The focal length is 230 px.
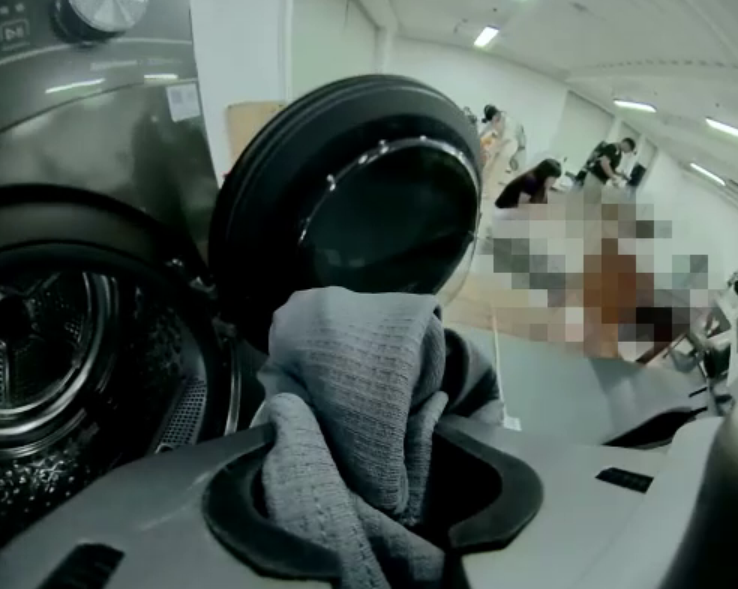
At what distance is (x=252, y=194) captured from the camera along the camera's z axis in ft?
0.573

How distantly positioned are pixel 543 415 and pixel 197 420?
93.1 centimetres

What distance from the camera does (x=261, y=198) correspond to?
17.9 cm

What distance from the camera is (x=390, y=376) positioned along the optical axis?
0.272 feet

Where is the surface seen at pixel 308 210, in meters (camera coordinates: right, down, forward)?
(-0.055, -0.077, 0.197)

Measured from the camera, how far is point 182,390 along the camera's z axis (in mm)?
273

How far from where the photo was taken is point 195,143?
6.72 inches

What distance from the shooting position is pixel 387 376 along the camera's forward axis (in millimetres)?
83

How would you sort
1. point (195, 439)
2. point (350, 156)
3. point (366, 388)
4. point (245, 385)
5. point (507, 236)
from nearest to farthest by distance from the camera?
1. point (366, 388)
2. point (350, 156)
3. point (195, 439)
4. point (245, 385)
5. point (507, 236)

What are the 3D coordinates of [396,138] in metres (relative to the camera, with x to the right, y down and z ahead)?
(0.028, -0.159, 0.205)

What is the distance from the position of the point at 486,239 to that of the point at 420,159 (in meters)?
2.065

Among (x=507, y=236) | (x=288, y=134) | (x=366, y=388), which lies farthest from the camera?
(x=507, y=236)

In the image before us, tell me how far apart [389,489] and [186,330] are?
28.4 cm

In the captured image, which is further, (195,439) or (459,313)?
(459,313)

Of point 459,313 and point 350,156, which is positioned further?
point 459,313

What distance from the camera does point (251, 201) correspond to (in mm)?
177

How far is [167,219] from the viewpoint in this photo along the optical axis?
6.62 inches

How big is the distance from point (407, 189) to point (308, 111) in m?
0.136

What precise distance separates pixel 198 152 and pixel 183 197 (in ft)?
0.164

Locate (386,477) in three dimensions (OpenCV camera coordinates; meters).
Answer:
(0.007, 0.072, 0.074)

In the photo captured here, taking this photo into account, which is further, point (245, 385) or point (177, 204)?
point (245, 385)

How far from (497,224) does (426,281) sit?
208.8 cm

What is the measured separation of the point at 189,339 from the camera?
0.244m
